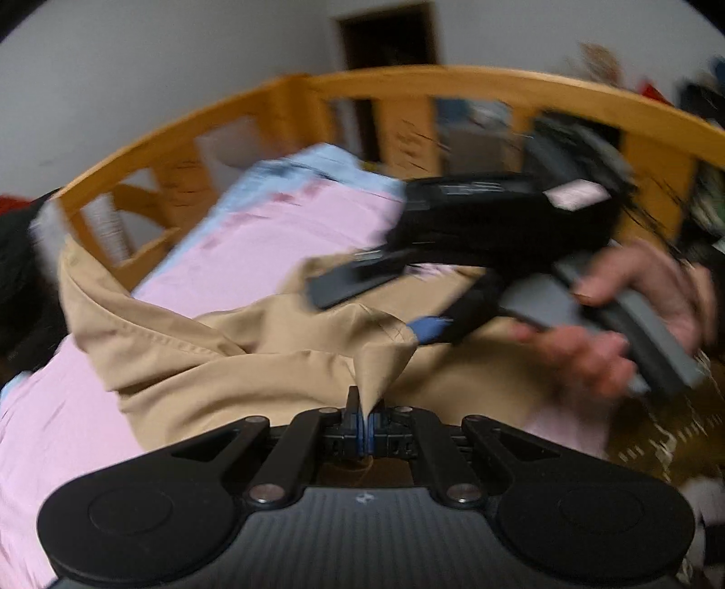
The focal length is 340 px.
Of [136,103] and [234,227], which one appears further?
[136,103]

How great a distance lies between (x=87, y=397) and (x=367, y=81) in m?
0.717

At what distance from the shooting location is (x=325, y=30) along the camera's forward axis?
80.64 inches

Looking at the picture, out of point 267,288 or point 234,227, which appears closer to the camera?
point 267,288

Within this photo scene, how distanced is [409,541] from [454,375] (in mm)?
247

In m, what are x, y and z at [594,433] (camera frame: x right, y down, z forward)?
(0.196, 0.105, 0.224)

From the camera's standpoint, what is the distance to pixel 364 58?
2173 millimetres

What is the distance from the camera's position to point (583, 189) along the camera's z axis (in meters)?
0.154

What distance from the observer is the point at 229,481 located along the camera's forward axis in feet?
0.210

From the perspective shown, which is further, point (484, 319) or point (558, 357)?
point (484, 319)

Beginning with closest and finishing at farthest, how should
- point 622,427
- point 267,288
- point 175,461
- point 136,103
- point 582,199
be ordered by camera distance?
1. point 175,461
2. point 582,199
3. point 622,427
4. point 267,288
5. point 136,103

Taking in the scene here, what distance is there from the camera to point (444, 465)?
6.8 centimetres

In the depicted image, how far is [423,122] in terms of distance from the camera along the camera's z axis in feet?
1.754

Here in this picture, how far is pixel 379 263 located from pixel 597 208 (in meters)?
0.134

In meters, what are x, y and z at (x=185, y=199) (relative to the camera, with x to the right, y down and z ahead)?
(-0.362, -0.225, 0.577)

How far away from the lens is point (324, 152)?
0.667 m

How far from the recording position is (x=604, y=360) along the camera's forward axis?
0.523 feet

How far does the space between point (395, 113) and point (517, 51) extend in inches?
64.39

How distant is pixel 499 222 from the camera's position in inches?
6.00

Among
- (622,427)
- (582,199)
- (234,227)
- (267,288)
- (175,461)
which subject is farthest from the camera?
(234,227)

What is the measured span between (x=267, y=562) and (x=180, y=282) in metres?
0.560

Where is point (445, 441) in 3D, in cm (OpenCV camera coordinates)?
(2.1, 3.4, 8.1)

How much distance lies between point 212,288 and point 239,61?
2167 mm
